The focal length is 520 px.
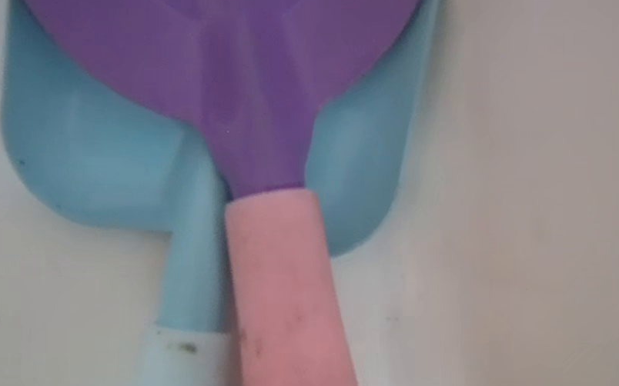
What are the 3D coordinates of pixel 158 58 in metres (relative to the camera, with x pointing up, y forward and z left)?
(0.021, 0.093, 0.026)

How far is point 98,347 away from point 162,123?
0.042 m

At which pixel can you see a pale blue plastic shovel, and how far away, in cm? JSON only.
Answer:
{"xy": [82, 146], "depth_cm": 9.4}

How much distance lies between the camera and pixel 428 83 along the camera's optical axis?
0.104 m

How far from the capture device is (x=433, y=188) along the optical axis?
0.105m

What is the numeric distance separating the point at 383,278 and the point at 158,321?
4.5 centimetres

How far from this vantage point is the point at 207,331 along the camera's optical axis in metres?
0.092

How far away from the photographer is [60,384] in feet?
0.324

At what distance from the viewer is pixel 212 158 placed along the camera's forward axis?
93 millimetres

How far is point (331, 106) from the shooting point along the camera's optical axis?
97mm

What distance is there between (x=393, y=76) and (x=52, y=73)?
2.41 inches

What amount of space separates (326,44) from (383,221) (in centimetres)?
3.4

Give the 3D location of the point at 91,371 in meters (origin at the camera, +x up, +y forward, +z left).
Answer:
(-0.032, 0.099, 0.042)

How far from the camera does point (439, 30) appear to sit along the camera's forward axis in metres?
0.105

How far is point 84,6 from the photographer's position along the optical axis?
9.1 cm
